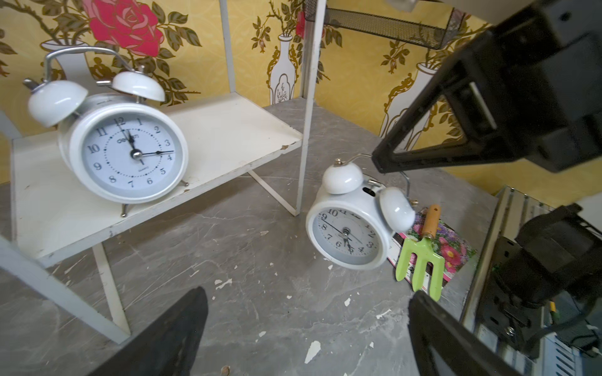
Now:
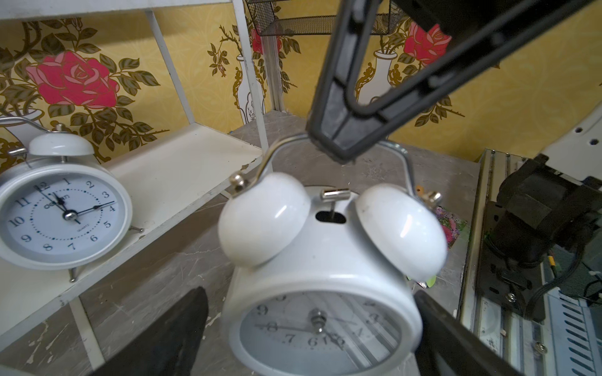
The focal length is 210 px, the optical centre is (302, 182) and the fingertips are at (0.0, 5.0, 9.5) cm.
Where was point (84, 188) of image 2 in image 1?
[152, 132]
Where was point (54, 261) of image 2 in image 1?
[116, 193]
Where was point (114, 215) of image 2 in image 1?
[170, 164]
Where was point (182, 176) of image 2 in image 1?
[224, 142]
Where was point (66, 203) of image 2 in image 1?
[135, 142]
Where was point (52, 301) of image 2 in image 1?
[104, 230]
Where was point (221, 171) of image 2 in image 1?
[262, 146]
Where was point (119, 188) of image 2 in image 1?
[181, 139]
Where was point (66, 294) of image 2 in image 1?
[116, 226]
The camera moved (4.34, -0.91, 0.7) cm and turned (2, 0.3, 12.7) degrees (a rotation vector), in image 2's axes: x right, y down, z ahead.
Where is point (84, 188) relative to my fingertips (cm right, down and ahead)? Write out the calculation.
In image 1: (152, 132)
Lens distortion: small
Corrected for the turn = (152, 132) rotated by (-2, -0.3, -12.7) degrees = (145, 174)
Shift in x = 145 - 84 = 61 px
Pixels from centre = 145 - 302 = -157 px
Depth = (focal length * move right - pixels from centre * move ahead) / shift = (210 * 4.34 - (-157) * 0.7) / 61 = (911.4 - (-109.9)) / 61 = 1021.3 / 61 = 16.7 cm
Right of the camera = (x - centre x) * depth / focal length = (84 - 302) * 16.7 / 210 = -17.3 cm
Down from the camera = (y - centre y) * depth / focal length = (188 - 182) * 16.7 / 210 = 0.5 cm
From the fingertips = (right, down, depth) - fingertips = (-17.3, 0.5, 16.7) - (0.0, 5.0, 9.5) = (-17.3, -4.5, 7.2) cm
Between the fingers? no
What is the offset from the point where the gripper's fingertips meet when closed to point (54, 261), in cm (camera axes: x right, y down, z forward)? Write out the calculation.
In image 1: (116, 193)
Lens distortion: small
Corrected for the turn = (116, 193) rotated by (-2, -0.3, -12.7) degrees = (121, 242)
Shift in x = 121 - 54 = 67 px
Pixels from centre = 121 - 302 = -181 px
Depth = (focal length * move right - pixels from centre * move ahead) / shift = (210 * 4.34 - (-181) * 0.7) / 67 = (911.4 - (-126.7)) / 67 = 1038.1 / 67 = 15.5 cm
Right of the camera: about -18.3 cm
Down from the camera: about 5.5 cm
From the fingertips = (right, down, depth) - fingertips = (-18.3, 5.5, 15.5) - (0.0, 5.0, 9.5) = (-18.3, 0.5, 6.0) cm
Between the fingers? no
